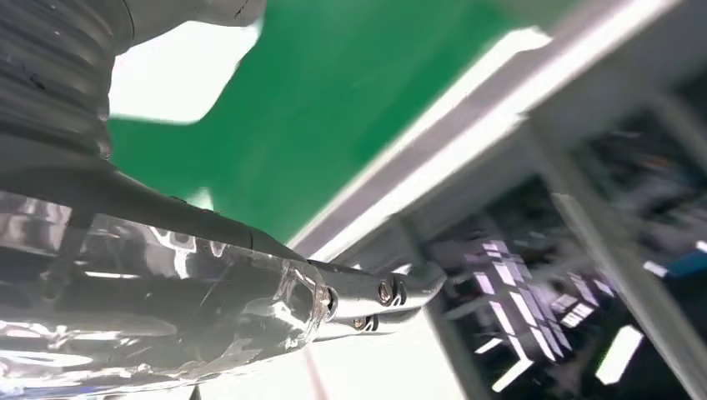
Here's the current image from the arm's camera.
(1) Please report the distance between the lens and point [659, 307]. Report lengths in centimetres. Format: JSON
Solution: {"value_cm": 198}
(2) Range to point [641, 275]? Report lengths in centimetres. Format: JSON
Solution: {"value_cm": 204}
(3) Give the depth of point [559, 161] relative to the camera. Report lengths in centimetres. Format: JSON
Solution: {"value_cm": 235}
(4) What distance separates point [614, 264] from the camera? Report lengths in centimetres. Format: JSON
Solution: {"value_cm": 209}
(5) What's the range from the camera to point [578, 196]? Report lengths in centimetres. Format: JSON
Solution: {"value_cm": 226}
